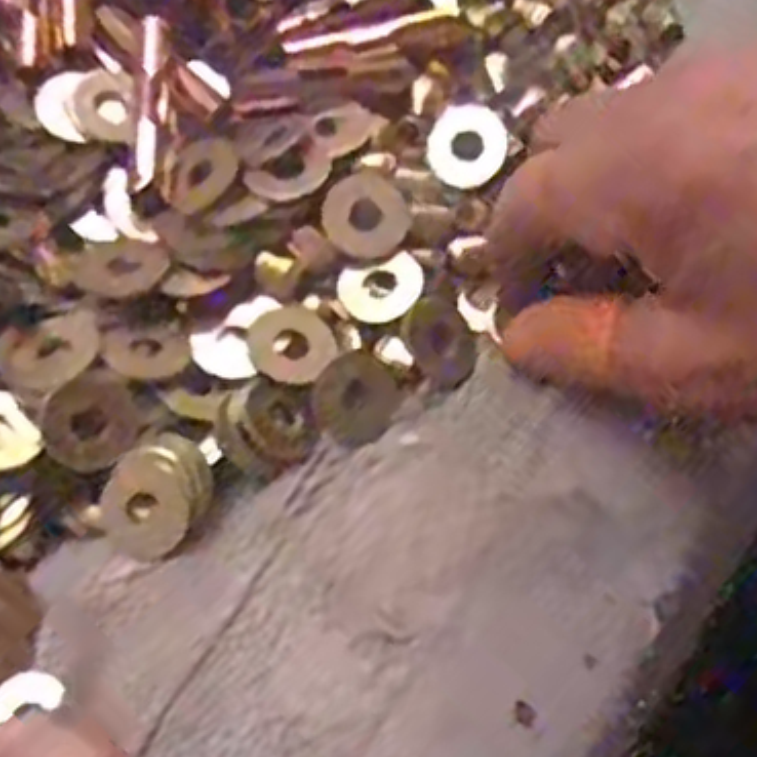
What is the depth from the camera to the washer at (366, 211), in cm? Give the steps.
Edge pixels: (320, 217), (412, 217)
Physical size across the line of sight ≈ 2.3 cm
Size in pixels = 412 - 320 = 92 px
Focal length ≈ 1220 px
Depth = focal length * physical size / size in pixels = 1220 * 2.3 / 92 = 30.5 cm
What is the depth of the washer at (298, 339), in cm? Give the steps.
Edge pixels: (246, 343), (338, 343)
Physical size across the line of sight ≈ 2.2 cm
Size in pixels = 338 - 246 = 92 px
Depth = focal length * physical size / size in pixels = 1220 * 2.2 / 92 = 29.2 cm
